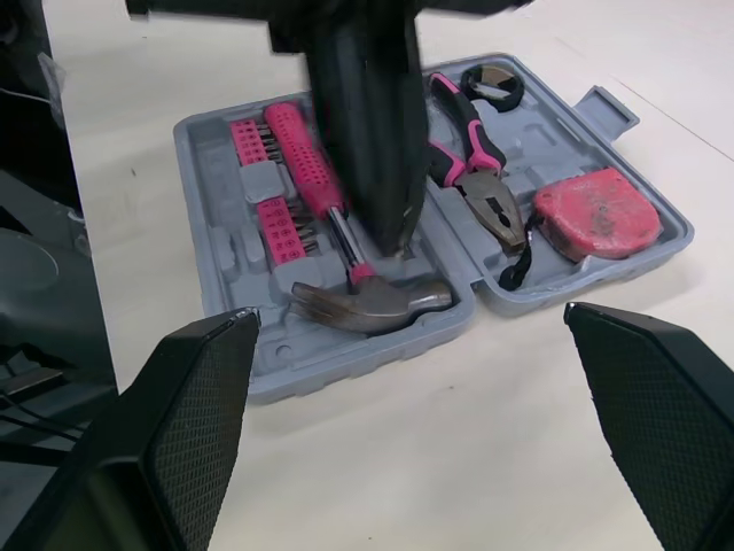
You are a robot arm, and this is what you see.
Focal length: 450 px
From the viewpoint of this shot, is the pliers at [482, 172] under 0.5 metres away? yes
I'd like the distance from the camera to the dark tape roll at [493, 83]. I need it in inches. Somewhere near 13.3 inches.
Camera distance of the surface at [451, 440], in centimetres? The surface at [451, 440] sits about 18.8 centimetres away.
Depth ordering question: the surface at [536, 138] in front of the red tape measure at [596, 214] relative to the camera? no
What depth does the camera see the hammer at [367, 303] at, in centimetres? Looks like 21.0 centimetres.
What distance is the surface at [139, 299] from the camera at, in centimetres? Its depth is about 23.2 centimetres.
